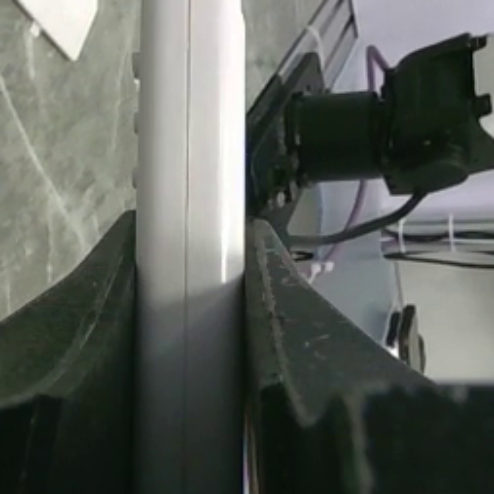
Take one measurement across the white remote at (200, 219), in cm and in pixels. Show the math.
Physical size ≈ 1.6 cm
Edges: (137, 219), (244, 219)
Size in pixels = 244 − 137 = 107 px
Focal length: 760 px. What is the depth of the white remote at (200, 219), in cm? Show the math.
Depth = focal length × physical size / size in pixels = 760 × 1.6 / 107 = 11.4 cm
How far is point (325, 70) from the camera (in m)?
0.678
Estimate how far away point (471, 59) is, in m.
0.475
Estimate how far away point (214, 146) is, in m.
0.114
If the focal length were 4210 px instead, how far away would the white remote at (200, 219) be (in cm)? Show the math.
Depth = focal length × physical size / size in pixels = 4210 × 1.6 / 107 = 63.0 cm
